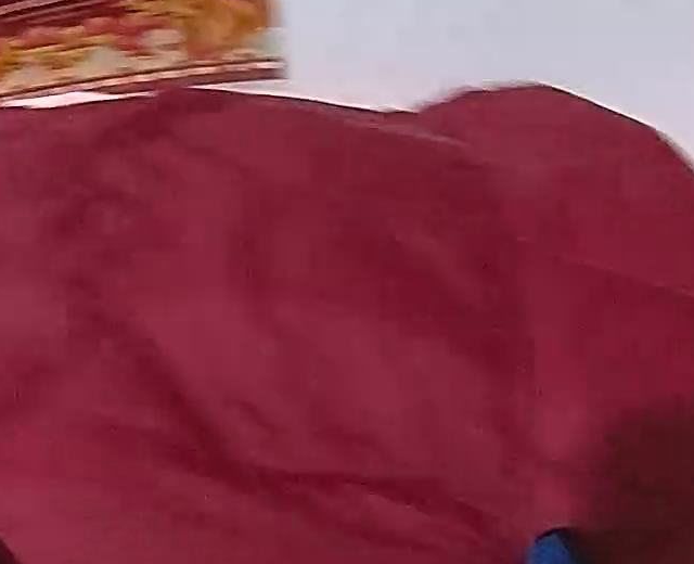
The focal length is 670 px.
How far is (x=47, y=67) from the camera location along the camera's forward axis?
46.6cm

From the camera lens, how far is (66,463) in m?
0.109

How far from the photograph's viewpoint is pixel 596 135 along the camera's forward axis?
210 mm

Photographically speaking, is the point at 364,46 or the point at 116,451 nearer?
the point at 116,451

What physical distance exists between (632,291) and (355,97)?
27.0cm

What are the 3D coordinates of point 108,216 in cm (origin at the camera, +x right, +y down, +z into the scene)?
(-5.9, -1.7, 15.9)

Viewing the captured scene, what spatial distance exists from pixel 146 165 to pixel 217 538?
0.110m

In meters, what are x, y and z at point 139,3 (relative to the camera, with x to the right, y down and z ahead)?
(-0.144, -0.207, 0.442)

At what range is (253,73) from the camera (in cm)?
48.3

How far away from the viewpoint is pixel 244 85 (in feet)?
1.600

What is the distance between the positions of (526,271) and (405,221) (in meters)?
0.031

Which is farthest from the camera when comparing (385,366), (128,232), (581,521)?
(128,232)

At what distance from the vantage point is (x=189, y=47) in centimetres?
46.7

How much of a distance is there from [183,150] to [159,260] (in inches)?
1.85

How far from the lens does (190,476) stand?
0.109m

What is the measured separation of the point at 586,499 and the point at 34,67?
502 millimetres

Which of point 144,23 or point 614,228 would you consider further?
point 144,23

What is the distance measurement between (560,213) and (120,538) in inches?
5.22

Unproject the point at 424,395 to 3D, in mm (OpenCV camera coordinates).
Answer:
(15, 21, 123)

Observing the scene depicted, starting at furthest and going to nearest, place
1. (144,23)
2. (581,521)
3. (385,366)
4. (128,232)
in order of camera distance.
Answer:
(144,23), (128,232), (385,366), (581,521)

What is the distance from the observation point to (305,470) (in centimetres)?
11.1

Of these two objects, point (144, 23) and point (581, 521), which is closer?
point (581, 521)

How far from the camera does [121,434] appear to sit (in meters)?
0.114
